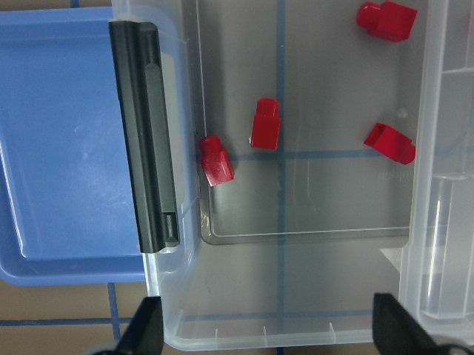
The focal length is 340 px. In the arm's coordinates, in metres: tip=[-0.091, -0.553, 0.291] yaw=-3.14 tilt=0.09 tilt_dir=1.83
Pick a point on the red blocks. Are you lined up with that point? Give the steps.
Red blocks: at (265, 124)
Spot straight below the gripper: (245, 179)
Offset right in the image ≈ 0.023 m
Offset up in the image ≈ 0.071 m
Image right, in the arm's axes = (cos(yaw), sin(yaw)) = (cos(-3.14), sin(-3.14)) = (-1.000, -0.002)
Image up, in the arm's axes = (-sin(yaw), cos(yaw)) = (0.002, -1.000)
Move = offset right * image right + offset up * image up = 0.023 * (-1.000, -0.002) + 0.071 * (0.002, -1.000) = (-0.023, -0.071) m
Target = tip + move = (-0.091, -0.553) + (-0.023, -0.071) = (-0.114, -0.624) m
Distance to move = sqrt((-0.023)^2 + (-0.071)^2) = 0.075 m
Lined up (within 0.02 m)? 0.075 >= 0.02, so no
